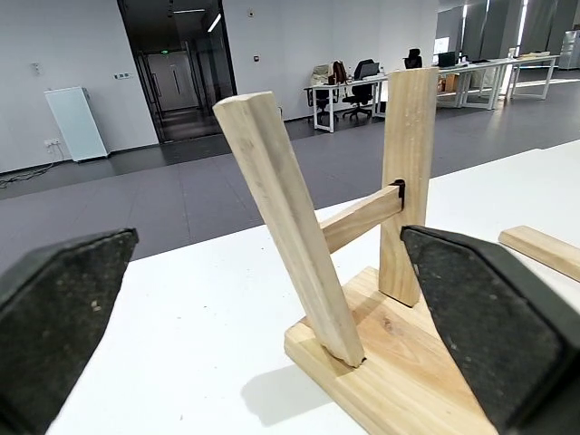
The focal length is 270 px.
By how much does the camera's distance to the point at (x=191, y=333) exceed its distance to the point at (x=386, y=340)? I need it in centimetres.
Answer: 6.9 centimeters
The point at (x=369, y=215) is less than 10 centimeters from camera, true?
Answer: No
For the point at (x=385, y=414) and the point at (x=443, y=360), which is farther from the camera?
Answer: The point at (x=443, y=360)
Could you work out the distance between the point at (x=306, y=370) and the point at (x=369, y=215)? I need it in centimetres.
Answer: 15.6 centimeters
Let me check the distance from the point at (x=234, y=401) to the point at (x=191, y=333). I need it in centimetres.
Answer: 10.6 centimeters
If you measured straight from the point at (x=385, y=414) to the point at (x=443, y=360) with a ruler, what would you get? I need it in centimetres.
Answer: 7.2 centimeters
